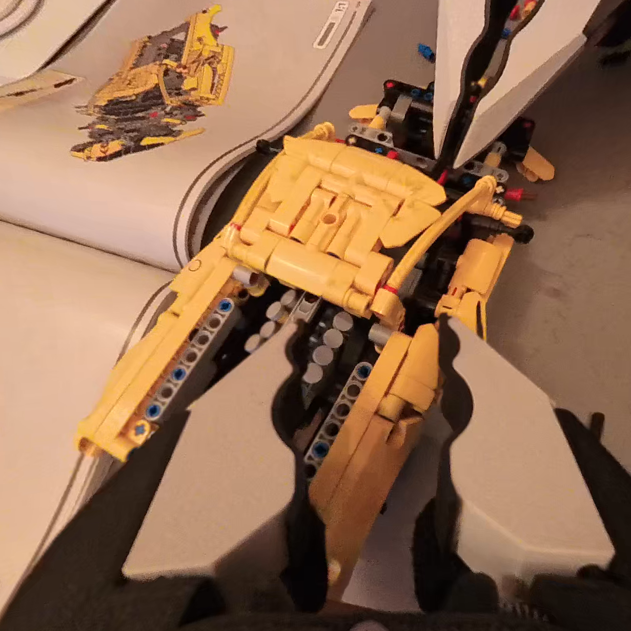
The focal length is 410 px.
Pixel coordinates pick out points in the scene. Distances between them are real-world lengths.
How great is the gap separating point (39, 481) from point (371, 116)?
0.844 feet

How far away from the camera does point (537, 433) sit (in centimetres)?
7.8

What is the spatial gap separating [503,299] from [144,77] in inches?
11.00

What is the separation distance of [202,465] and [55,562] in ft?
0.08

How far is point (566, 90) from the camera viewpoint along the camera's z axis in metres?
0.25

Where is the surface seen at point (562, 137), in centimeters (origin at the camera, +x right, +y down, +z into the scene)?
(14.4, -10.2, 23.1)

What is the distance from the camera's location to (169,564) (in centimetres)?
6.3

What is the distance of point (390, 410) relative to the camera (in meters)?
0.14

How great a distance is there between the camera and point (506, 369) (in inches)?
3.87

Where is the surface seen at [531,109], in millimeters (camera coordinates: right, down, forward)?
(131, -122, 245)

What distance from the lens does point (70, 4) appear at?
14.85 inches

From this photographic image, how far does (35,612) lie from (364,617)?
0.148 ft

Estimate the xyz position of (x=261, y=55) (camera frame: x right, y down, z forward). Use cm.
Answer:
(-3.2, -17.4, 31.3)

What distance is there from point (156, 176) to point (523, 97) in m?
0.17

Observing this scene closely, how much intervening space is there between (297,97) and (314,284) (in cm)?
18.8

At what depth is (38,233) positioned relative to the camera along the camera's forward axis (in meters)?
0.26

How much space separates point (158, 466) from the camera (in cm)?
8.1

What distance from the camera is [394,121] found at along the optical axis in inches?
9.10
